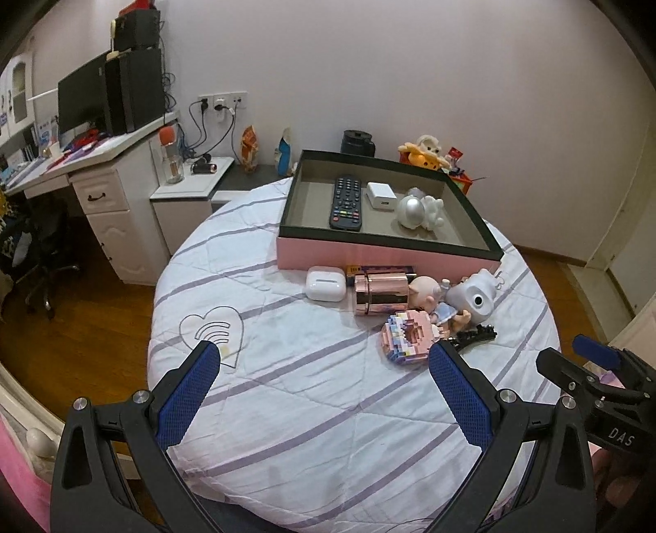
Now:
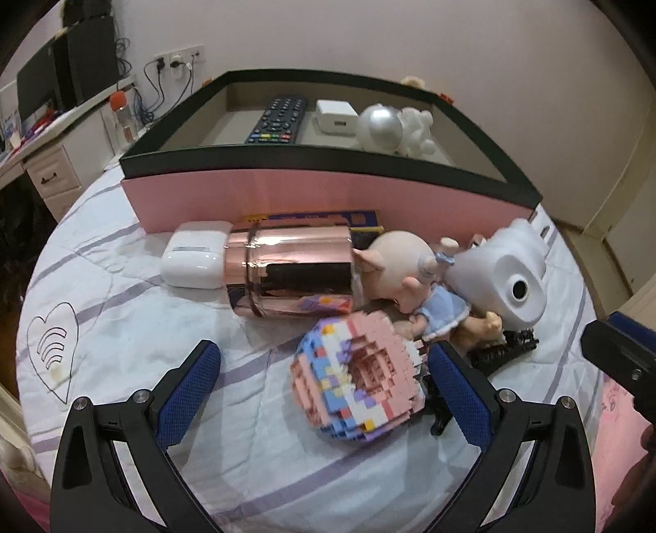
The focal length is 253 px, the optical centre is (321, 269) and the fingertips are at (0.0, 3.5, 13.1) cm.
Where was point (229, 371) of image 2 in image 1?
[349, 339]
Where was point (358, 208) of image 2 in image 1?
[404, 264]
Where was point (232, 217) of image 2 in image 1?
[342, 265]
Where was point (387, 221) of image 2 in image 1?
[418, 270]
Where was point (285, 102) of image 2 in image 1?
[347, 182]
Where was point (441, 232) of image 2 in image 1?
[444, 276]
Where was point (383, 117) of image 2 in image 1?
[413, 204]
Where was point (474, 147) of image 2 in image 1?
[470, 220]
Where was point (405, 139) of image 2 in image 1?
[426, 217]
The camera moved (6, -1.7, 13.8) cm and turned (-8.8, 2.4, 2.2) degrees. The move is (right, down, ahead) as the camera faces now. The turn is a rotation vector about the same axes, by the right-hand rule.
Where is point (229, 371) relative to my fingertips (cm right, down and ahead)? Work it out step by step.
Match in image 1: (349, 339)
Lens distortion: too large to triangulate
Depth ≈ 10.2 cm
Right of the camera ≈ -4.1 cm
Down from the camera ≈ 4.6 cm
From the fingertips = (right, down, depth) - fingertips = (-4.1, 4.6, 10.2) - (0.0, 3.5, 13.1) = (-4.1, 1.1, -2.9) cm
Would the fingertips close on that exact spot? maybe
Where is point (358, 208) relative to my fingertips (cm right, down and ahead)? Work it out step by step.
Match in image 1: (404, 264)
Lens distortion: too large to triangulate
Depth ≈ 13.9 cm
Right of the camera ≈ 2.1 cm
Down from the camera ≈ -3.5 cm
From the fingertips = (right, down, depth) - fingertips = (2.1, -3.5, 13.9) - (0.0, 3.5, 13.1) = (2.1, -7.0, 0.8) cm
Would the fingertips close on that exact spot? no
